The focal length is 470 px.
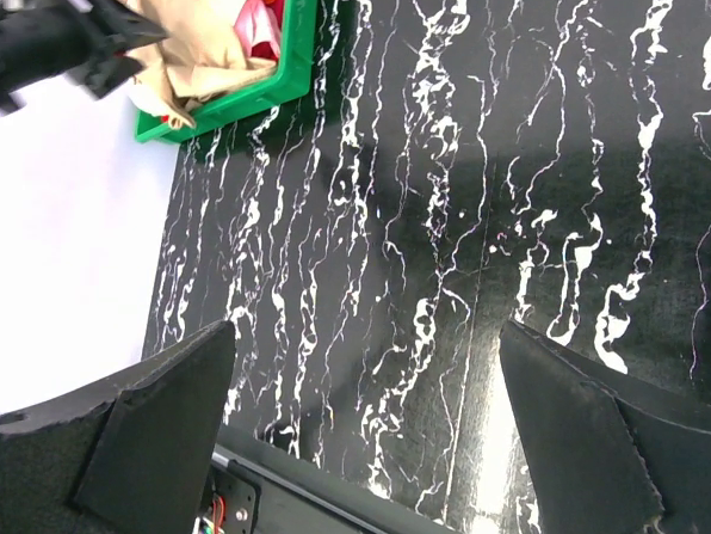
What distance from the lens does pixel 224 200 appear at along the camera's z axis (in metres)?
0.709

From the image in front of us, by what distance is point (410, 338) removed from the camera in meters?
0.470

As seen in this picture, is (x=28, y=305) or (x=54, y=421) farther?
(x=28, y=305)

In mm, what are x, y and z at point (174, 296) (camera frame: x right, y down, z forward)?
(-290, 48, 757)

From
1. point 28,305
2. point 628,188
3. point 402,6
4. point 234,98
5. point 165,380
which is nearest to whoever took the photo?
point 165,380

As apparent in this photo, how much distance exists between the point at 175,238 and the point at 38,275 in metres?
0.204

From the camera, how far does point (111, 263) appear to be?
79.8cm

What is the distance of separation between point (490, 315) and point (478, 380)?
59 mm

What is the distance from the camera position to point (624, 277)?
1.169 feet

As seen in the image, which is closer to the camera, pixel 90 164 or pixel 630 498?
pixel 630 498

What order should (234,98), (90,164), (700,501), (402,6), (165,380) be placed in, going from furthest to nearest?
(90,164) > (234,98) > (402,6) > (165,380) > (700,501)

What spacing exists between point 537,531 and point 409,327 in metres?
0.206

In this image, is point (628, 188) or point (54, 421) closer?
point (54, 421)

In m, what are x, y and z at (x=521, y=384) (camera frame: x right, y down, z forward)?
(0.046, 0.033, 0.128)

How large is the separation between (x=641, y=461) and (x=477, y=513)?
15.02 inches

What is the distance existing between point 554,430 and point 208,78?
621 mm

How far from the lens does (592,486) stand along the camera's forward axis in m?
0.087

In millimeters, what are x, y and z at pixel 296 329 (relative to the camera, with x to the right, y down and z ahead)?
(-72, 76, 573)

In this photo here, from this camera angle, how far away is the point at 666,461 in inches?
2.56

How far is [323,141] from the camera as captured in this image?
1.946ft

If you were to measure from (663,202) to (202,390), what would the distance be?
365mm

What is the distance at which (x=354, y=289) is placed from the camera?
0.525 metres

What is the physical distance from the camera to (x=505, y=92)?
17.53 inches
